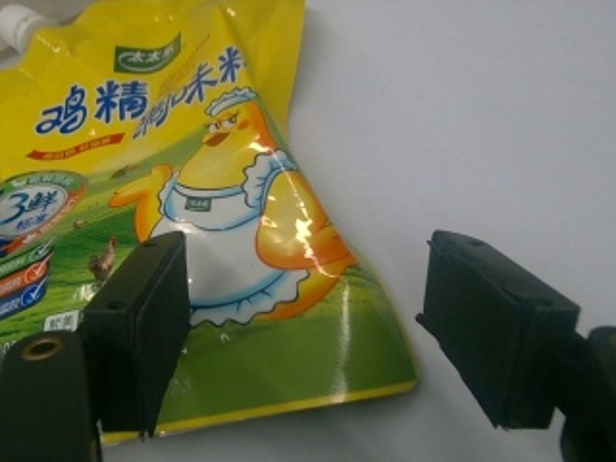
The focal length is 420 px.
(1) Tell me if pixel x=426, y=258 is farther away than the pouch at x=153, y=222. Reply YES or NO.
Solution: YES
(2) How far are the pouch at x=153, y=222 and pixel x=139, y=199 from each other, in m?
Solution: ~0.011 metres
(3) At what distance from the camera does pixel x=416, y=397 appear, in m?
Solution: ~0.113 metres
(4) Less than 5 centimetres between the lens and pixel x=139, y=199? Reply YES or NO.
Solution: NO
